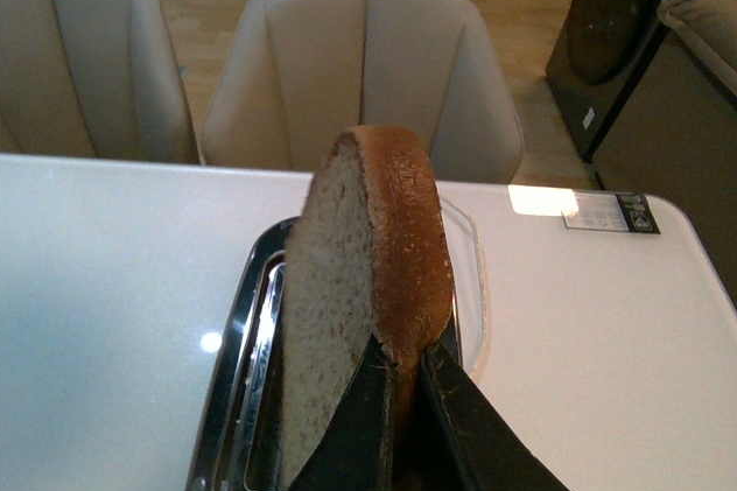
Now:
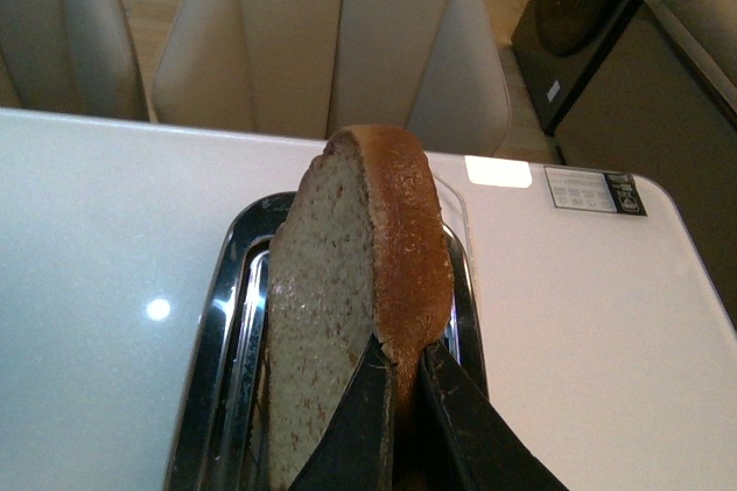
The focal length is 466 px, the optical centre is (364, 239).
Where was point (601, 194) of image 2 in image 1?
[613, 214]
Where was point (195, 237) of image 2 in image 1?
[234, 261]
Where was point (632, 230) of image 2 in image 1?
[644, 247]
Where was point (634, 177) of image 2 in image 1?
[647, 197]
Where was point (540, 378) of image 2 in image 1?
[547, 386]
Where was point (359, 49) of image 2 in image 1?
[382, 92]
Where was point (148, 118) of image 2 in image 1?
[199, 162]
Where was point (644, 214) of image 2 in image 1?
[657, 231]
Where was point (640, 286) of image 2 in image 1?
[652, 300]
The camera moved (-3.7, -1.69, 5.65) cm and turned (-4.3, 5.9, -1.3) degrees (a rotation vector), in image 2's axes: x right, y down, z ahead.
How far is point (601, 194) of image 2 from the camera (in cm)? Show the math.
In image 1: (613, 214)
Lens distortion: small
Without the rotation = (613, 214) rotated by (4.3, -5.9, 1.3) degrees = (556, 186)
Shift in x = 556 − 601 = -45 px
Pixels from centre = 556 − 364 = 192 px
Depth = (focal length × move right − pixels from centre × move ahead) / shift = (466 × (-3.7) − 192 × 5.65) / (-45) = (-1724.2 − 1084.8) / (-45) = -2809 / (-45) = 62.4 cm
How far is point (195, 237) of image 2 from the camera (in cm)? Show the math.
In image 1: (234, 261)
Lens distortion: small
Without the rotation = (234, 261) rotated by (4.3, -5.9, 1.3) degrees = (181, 223)
Shift in x = 181 − 195 = -14 px
Pixels from centre = 181 − 364 = -183 px
Depth = (focal length × move right − pixels from centre × move ahead) / shift = (466 × (-3.7) − (-183) × 5.65) / (-14) = (-1724.2 − (-1033.95)) / (-14) = -690.25 / (-14) = 49.3 cm
